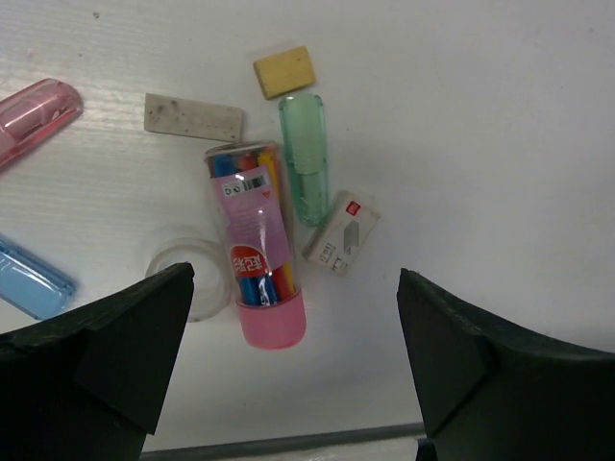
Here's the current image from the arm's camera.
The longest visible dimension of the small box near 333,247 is 49 millimeters.
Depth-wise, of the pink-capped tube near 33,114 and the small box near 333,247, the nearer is the pink-capped tube.
